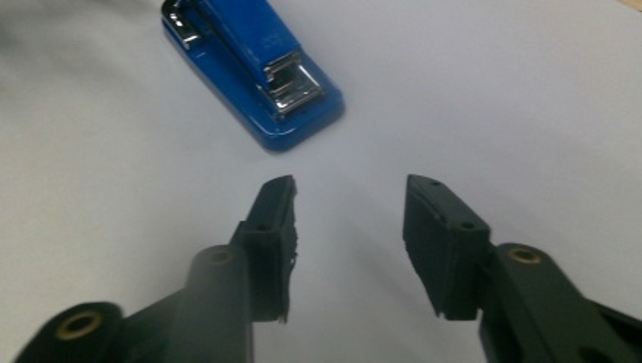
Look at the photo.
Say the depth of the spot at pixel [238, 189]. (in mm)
Approximately 153 mm

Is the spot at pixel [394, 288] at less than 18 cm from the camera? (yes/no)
Yes

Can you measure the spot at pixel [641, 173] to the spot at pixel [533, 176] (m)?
Approximately 0.047 m

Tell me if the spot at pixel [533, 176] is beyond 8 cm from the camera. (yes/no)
Yes

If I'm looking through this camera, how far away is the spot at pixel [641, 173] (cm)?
Approximately 14.7 cm

